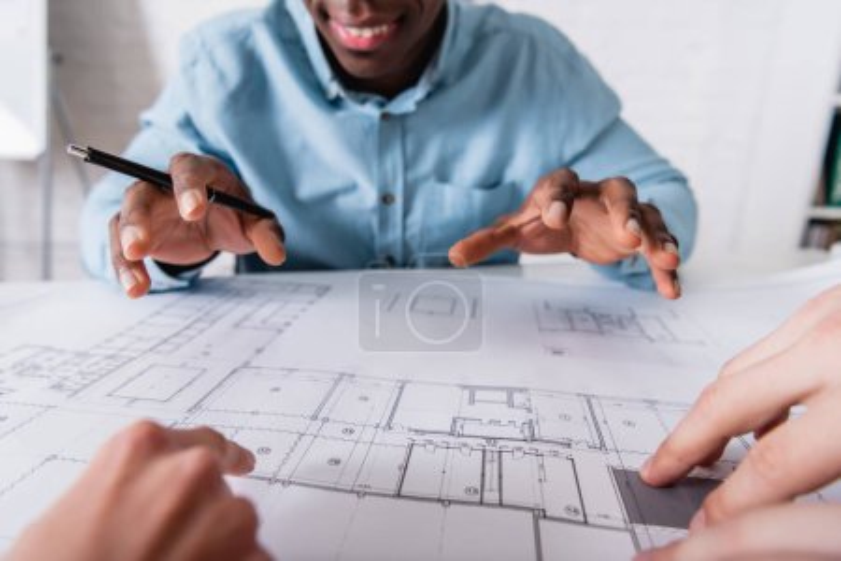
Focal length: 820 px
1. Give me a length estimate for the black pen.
135 mm.
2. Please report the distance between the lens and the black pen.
542 mm.
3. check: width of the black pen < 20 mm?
Yes.
